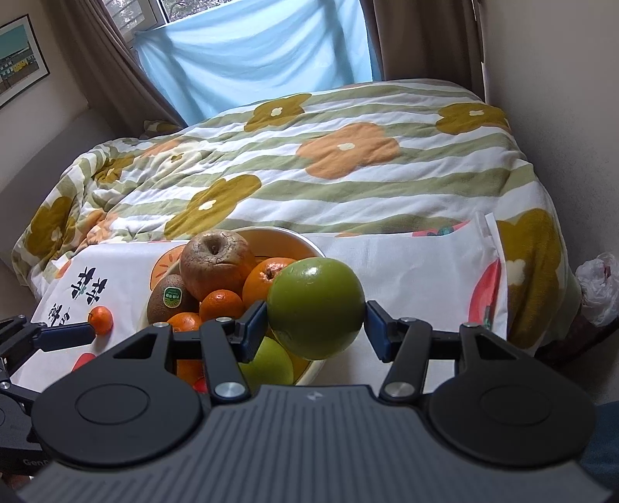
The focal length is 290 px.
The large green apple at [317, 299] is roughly 4 centimetres across.
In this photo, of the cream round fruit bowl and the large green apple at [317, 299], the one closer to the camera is the large green apple.
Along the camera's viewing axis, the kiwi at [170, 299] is 24 centimetres out.
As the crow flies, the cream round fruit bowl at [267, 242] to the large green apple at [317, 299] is 17 centimetres.
